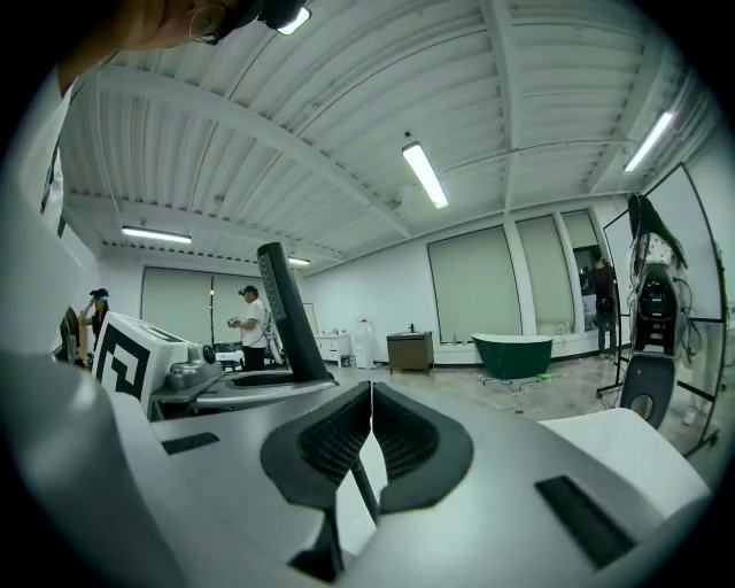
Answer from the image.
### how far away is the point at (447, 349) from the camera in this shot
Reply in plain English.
Depth: 14.3 feet.

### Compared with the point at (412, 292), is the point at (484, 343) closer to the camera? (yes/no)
Yes.

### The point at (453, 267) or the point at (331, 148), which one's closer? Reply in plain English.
The point at (331, 148) is nearer.

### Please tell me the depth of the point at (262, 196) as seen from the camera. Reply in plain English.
About 11.6 feet from the camera.

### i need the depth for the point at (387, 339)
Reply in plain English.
Depth: 15.4 feet.

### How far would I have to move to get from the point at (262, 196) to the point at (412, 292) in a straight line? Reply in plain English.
roughly 15.8 feet

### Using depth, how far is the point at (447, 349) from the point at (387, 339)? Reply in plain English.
Best guess: 5.5 feet.

